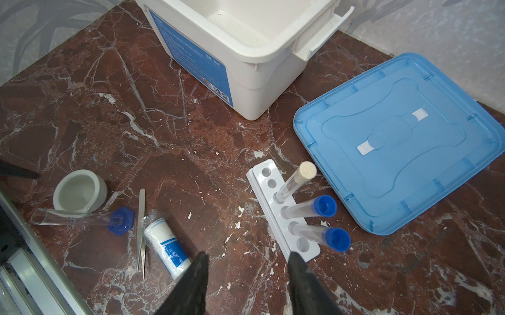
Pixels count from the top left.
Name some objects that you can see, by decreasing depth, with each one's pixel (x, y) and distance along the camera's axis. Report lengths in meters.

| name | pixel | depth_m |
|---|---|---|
| blue plastic lid | [392, 140] | 0.334 |
| white mortar bowl | [83, 190] | 0.303 |
| blue plastic lid | [126, 215] | 0.300 |
| metal tweezers | [141, 242] | 0.286 |
| white test tube rack | [265, 178] | 0.270 |
| white plastic bin | [247, 52] | 0.186 |
| test tube with stopper | [307, 171] | 0.156 |
| blue-capped plastic tube | [325, 205] | 0.145 |
| blue plastic lid | [325, 205] | 0.145 |
| blue plastic lid | [338, 239] | 0.136 |

